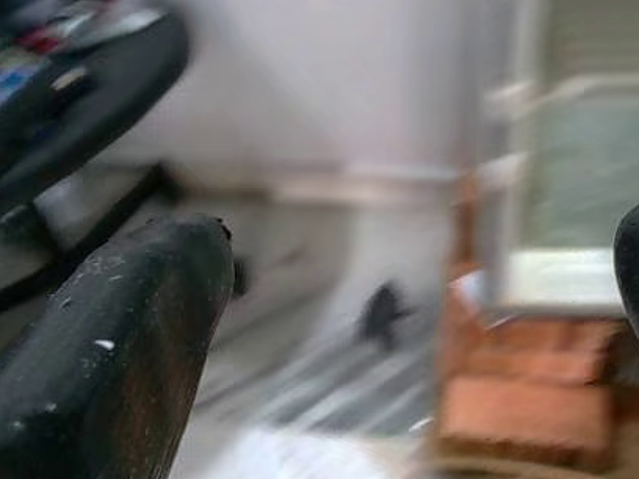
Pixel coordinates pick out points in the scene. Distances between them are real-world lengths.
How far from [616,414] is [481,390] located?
203mm

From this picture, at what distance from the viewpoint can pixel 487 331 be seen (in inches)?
32.17

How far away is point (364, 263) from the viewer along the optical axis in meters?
1.142

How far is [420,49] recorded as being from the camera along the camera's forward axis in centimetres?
99.3

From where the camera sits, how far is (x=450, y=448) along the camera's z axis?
0.846 m

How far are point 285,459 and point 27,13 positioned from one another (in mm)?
669

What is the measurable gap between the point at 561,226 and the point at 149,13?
604mm

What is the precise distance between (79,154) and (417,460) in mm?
588

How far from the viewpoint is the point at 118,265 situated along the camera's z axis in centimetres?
7.9

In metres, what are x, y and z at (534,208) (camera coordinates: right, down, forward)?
(0.261, -0.036, 0.749)

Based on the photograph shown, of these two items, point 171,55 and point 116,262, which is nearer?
point 116,262

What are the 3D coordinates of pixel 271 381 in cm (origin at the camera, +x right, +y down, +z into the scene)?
(-7.0, 21.7, 100.4)

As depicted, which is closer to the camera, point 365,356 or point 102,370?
point 102,370

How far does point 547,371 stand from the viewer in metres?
0.851

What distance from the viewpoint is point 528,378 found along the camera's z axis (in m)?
0.860

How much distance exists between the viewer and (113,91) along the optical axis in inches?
31.85

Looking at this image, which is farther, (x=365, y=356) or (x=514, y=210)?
(x=365, y=356)

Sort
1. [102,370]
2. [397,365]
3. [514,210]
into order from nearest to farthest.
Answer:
1. [102,370]
2. [514,210]
3. [397,365]

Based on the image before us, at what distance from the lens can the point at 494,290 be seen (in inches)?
29.15

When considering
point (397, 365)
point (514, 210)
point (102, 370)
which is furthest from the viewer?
point (397, 365)

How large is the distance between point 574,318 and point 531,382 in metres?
0.143

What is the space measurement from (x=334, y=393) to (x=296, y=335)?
0.420ft

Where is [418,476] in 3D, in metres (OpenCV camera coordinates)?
(0.135, 0.320, 0.864)
